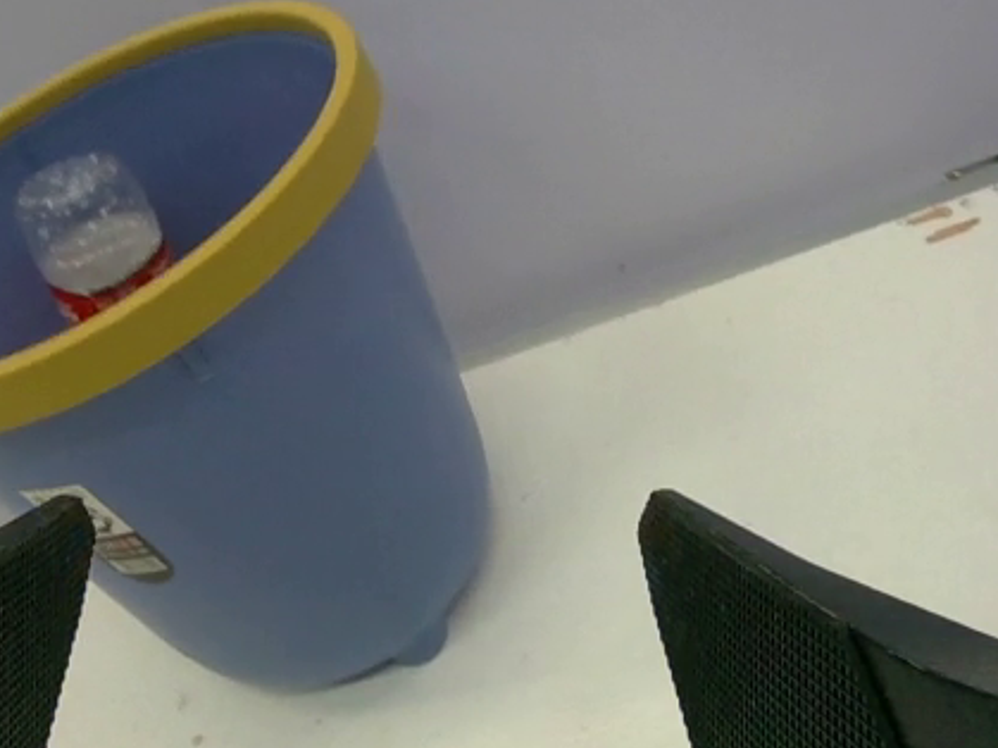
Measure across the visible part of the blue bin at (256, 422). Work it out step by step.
Actual size ~ 30.3 cm
Edge pixels: (53, 82), (223, 673)
Size in pixels = sqrt((223 - 53)**2 + (673 - 82)**2) = 615 px
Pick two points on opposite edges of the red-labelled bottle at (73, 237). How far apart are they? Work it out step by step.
Actual size ~ 6.1 cm
Edge pixels: (34, 260), (146, 198)
Size in pixels = sqrt((146 - 34)**2 + (260 - 198)**2) = 128 px
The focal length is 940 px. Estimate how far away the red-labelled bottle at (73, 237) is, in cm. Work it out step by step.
Depth = focal length * actual size / size in pixels = 940 * 6.1 / 128 = 44.8 cm
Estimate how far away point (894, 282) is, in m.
0.536
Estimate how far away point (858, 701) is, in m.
0.085
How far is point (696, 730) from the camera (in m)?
0.127
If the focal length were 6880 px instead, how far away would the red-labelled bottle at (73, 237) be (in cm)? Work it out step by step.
Depth = focal length * actual size / size in pixels = 6880 * 6.1 / 128 = 327.9 cm
